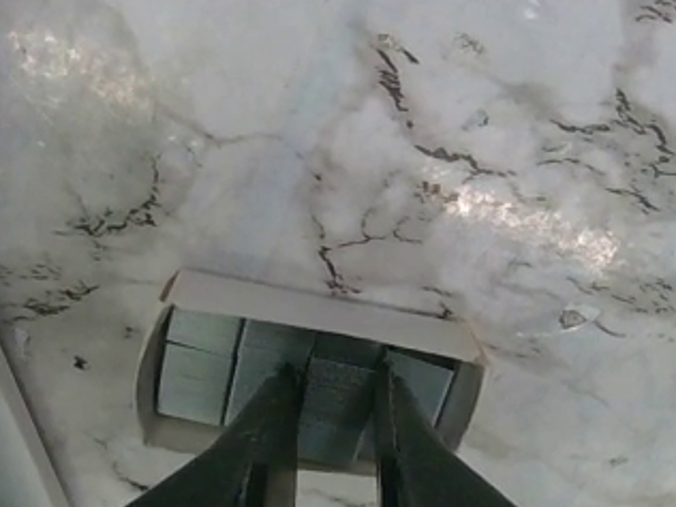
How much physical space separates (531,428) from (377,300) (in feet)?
0.15

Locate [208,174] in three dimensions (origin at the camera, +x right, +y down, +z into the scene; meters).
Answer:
(-0.021, -0.013, 0.140)

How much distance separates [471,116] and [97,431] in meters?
0.09

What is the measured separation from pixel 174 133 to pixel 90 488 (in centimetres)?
7.8

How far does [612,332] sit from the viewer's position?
0.16 m

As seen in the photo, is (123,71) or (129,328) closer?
(123,71)

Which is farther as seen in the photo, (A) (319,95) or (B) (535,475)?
(B) (535,475)

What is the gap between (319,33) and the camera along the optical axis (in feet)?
0.43

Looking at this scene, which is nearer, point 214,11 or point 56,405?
point 214,11

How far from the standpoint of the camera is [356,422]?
151 mm

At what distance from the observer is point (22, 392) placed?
15.9cm

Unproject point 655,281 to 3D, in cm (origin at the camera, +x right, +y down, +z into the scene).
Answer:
(5.9, 0.5, 15.3)

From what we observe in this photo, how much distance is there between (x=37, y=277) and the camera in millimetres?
147

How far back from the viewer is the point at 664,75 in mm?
135

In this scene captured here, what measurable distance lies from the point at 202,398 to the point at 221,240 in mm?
29

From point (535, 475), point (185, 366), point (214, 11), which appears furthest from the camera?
point (535, 475)

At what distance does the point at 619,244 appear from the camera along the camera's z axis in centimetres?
14.9

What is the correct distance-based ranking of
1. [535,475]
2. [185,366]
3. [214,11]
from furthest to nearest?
[535,475] → [185,366] → [214,11]

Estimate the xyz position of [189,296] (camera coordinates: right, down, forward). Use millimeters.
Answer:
(-25, 7, 144)

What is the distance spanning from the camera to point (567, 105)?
13.7 cm

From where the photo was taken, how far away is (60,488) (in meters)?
0.17

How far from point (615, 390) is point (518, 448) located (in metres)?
0.02

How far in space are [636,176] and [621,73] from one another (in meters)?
0.02
